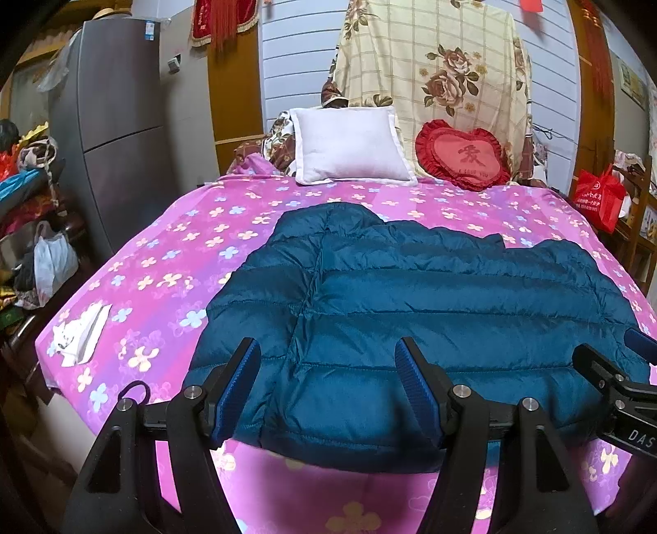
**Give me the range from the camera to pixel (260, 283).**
I'd estimate 22.9 centimetres.

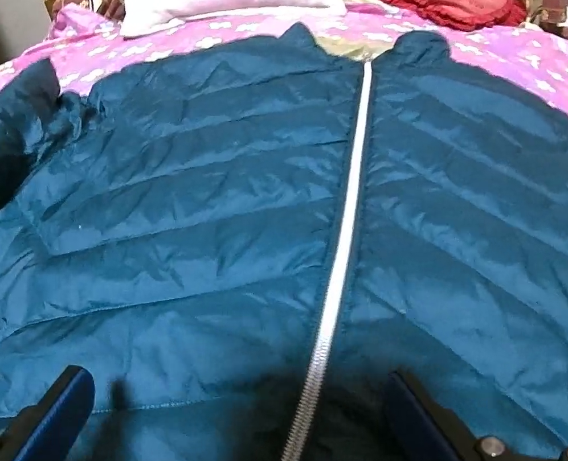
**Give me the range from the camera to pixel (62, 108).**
I'd estimate 26.9 centimetres.

